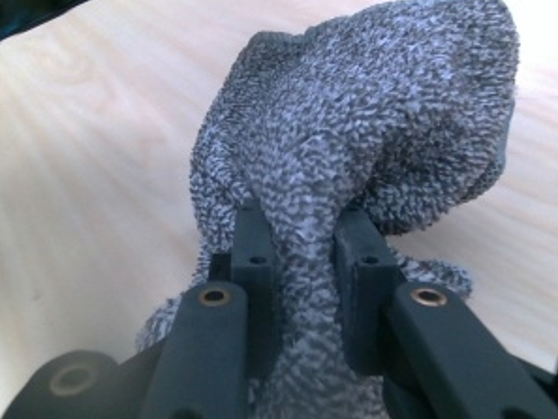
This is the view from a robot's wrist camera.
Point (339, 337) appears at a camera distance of 8 centimetres.
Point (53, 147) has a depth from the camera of 28 centimetres.
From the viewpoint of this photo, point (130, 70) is 33 centimetres away.
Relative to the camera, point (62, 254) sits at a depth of 22 centimetres.
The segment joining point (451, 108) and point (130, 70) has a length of 30 centimetres.
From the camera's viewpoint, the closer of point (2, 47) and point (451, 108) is point (451, 108).
